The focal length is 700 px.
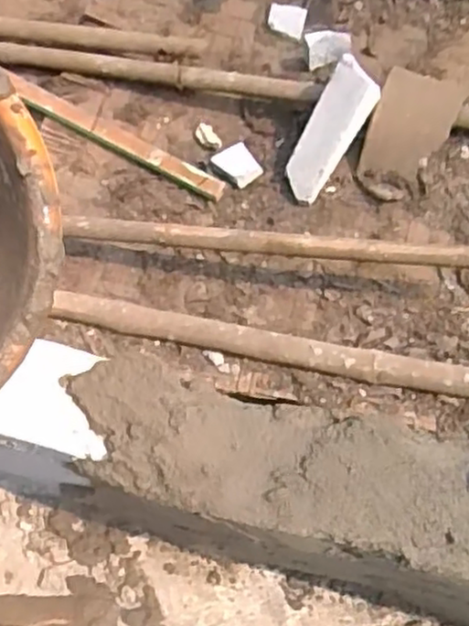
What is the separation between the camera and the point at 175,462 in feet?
1.49

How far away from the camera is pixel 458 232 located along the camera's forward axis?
1.34 m

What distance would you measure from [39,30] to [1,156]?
1.26 m

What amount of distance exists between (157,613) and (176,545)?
0.06 metres

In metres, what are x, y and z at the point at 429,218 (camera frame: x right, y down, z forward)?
(0.373, -0.178, 1.373)

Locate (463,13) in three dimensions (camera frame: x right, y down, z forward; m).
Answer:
(0.484, -0.626, 1.556)

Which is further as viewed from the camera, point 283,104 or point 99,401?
point 283,104

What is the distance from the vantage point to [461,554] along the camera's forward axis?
1.355 feet

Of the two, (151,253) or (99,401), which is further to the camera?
(151,253)

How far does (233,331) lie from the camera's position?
122.2 centimetres

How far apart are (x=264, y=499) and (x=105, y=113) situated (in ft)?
4.05

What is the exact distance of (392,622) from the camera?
617 mm

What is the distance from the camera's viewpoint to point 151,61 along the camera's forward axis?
147.8 centimetres

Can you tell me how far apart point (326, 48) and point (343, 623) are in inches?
47.15

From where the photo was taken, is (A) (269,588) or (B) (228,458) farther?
(A) (269,588)

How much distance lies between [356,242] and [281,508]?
79.5 cm

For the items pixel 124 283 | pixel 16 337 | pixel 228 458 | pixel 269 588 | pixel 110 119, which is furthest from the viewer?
pixel 110 119

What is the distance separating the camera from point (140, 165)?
56.88 inches

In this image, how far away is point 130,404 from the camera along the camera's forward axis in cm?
47.3

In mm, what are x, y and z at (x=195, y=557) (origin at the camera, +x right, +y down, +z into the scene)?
(-38, 234, 654)

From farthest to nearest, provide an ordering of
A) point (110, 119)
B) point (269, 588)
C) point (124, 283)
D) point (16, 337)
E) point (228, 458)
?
point (110, 119) → point (124, 283) → point (269, 588) → point (228, 458) → point (16, 337)

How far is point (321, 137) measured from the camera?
4.454 ft

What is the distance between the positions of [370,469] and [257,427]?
0.260 ft
